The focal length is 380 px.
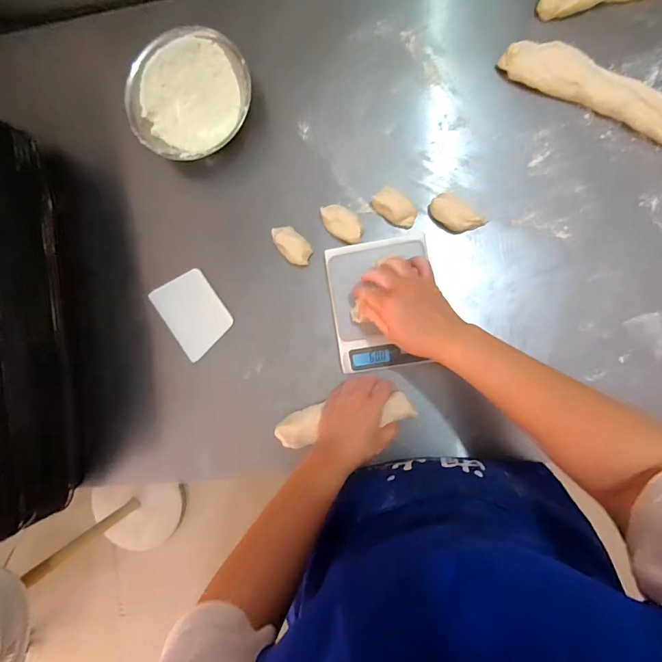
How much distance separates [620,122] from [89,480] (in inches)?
38.95

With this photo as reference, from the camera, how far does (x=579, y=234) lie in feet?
1.801

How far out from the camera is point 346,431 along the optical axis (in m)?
0.475

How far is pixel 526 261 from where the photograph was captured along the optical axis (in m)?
0.551

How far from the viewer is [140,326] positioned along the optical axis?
2.573ft

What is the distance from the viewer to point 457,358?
0.426 m

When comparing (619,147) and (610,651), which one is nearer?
(610,651)

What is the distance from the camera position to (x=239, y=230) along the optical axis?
2.002 feet

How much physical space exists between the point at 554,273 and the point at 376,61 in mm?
412

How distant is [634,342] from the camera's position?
0.539 metres

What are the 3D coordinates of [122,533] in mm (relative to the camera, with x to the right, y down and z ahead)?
(-780, 755, 1429)

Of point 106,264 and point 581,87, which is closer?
point 581,87

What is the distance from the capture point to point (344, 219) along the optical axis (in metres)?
0.558

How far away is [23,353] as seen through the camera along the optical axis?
522mm

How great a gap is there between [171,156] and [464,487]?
59.5 centimetres

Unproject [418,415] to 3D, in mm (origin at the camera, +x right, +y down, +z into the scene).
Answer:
(131, 127, 574)

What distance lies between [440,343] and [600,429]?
16.7cm

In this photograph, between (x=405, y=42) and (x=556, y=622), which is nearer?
(x=556, y=622)

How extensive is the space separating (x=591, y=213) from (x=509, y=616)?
0.551 meters

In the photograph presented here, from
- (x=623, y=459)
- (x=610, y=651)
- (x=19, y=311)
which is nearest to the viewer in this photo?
(x=610, y=651)

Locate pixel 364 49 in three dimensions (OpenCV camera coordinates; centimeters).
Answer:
(5.0, -42.5, 57.8)

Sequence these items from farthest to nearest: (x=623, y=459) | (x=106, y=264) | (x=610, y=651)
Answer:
1. (x=106, y=264)
2. (x=623, y=459)
3. (x=610, y=651)

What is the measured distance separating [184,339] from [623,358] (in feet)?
2.126
